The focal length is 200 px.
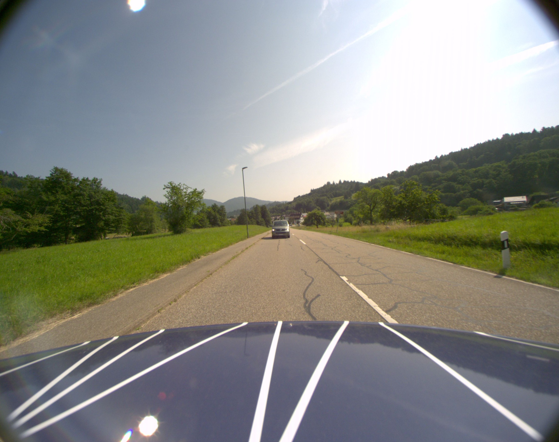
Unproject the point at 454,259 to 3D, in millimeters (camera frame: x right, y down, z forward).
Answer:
(6518, 1374, 7337)

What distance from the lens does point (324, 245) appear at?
12.9 m

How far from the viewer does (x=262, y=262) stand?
8.28 m

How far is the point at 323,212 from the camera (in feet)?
198

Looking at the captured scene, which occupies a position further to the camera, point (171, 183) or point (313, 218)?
point (313, 218)

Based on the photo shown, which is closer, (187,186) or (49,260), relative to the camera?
(49,260)

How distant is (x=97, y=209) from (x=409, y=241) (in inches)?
2388

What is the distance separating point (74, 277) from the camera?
5771mm

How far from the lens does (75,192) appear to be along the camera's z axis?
44.9 meters

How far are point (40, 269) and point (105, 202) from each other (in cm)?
4577

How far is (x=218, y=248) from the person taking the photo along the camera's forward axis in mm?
11907

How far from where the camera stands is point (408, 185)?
36.9 metres

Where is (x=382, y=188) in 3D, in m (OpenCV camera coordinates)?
(23.64, -8.03, 45.56)

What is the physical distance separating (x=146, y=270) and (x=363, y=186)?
1913 inches

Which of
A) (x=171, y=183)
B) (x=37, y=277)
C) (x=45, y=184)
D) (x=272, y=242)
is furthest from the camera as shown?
(x=45, y=184)

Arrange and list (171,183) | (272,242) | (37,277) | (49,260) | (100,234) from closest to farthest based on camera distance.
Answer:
(37,277)
(49,260)
(272,242)
(171,183)
(100,234)

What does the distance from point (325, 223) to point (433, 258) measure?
175 feet

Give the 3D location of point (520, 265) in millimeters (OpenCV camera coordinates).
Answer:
(6804, 1194, 5559)

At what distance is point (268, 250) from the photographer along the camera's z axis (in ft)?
38.7

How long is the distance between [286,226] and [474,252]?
16072 millimetres

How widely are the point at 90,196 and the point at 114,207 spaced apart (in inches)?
253

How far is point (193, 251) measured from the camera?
10623mm

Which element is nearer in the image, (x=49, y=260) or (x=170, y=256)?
(x=170, y=256)
